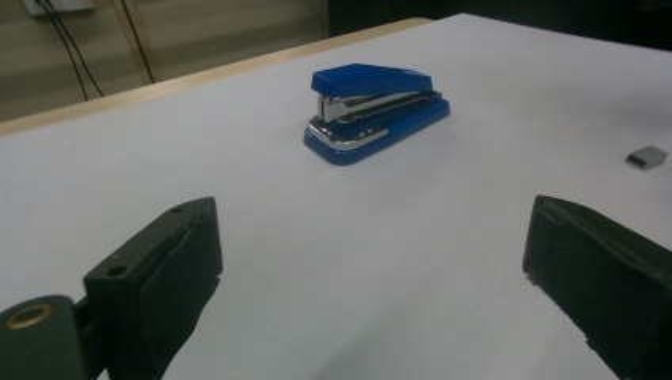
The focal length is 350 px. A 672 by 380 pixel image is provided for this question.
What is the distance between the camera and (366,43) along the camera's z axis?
0.48 metres

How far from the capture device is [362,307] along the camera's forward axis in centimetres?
16.7

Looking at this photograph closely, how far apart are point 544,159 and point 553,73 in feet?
0.61

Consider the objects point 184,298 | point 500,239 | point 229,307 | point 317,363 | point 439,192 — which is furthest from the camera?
point 439,192

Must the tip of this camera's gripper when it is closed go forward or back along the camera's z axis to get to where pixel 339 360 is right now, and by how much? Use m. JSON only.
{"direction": "forward", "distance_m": 0.034}

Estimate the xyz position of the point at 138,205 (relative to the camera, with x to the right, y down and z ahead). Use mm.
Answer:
(-131, 10, 228)

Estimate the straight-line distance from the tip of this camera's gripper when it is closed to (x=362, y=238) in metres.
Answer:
0.09

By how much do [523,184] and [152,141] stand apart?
0.956 feet

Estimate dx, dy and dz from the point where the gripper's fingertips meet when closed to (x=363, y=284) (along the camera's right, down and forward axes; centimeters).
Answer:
(0.5, 4.1, 6.4)

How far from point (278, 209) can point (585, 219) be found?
6.85 inches

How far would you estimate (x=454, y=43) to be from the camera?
471mm

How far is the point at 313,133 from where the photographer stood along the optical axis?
0.27 meters

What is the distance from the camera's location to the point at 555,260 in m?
0.08

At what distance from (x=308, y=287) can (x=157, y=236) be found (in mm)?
116

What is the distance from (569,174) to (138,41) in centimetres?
143.6

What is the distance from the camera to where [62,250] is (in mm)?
198

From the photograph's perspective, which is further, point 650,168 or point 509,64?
point 509,64

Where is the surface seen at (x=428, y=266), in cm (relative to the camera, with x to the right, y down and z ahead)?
(5.0, 4.1, 18.5)

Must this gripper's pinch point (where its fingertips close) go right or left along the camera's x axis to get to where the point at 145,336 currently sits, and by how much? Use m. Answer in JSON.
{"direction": "left", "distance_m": 0.043}

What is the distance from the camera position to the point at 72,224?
0.21m

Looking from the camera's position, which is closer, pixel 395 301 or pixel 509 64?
pixel 395 301

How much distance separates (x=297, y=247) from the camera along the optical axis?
0.647ft

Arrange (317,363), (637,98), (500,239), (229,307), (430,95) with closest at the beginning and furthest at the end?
(317,363)
(229,307)
(500,239)
(430,95)
(637,98)

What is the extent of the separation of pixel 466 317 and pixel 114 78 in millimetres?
1454

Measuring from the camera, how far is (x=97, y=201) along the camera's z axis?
0.758 ft

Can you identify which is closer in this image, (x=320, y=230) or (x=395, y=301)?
(x=395, y=301)

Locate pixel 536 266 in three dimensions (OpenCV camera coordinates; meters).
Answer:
(0.050, 0.019, 0.085)
